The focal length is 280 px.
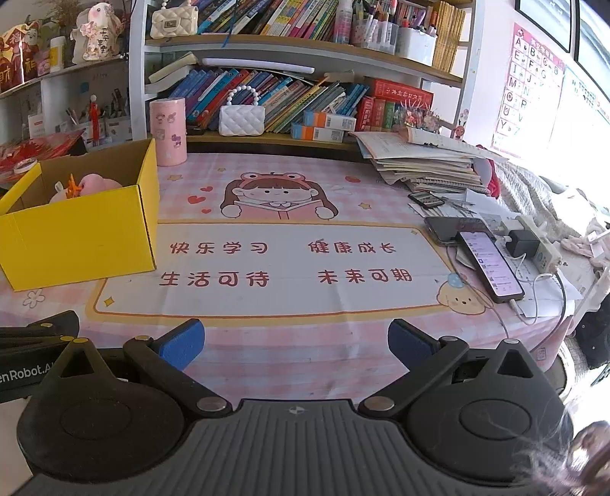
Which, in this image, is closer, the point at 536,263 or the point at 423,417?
the point at 423,417

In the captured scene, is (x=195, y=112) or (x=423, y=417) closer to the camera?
(x=423, y=417)

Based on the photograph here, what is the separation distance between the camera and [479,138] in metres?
1.041

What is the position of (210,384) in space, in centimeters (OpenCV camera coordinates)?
(-7.7, 12.0, 23.3)

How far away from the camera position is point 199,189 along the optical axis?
53.4cm

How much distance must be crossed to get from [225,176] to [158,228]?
9.26 inches

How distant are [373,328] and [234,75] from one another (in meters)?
0.747

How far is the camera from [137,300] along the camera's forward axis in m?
0.294

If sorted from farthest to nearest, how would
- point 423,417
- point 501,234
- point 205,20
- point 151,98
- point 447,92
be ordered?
point 447,92
point 151,98
point 205,20
point 501,234
point 423,417

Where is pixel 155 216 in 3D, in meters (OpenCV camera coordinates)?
(-0.211, -0.056, 0.395)

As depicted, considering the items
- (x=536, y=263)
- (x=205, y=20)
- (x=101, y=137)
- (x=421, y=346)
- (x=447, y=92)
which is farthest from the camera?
(x=447, y=92)

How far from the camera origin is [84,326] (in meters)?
0.250

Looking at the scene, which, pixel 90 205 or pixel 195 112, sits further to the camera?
pixel 195 112

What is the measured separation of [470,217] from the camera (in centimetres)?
55.2

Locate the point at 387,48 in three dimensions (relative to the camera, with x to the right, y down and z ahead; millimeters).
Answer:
(252, -549, 590)

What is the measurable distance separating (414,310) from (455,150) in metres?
0.481

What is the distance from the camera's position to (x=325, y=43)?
600mm

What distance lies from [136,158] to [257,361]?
398 millimetres

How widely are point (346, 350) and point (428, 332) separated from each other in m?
0.109

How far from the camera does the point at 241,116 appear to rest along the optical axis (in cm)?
70.1

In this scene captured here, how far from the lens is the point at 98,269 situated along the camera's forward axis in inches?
11.83

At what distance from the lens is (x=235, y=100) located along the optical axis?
27.61 inches

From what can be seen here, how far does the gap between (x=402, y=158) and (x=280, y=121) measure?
37.5 centimetres
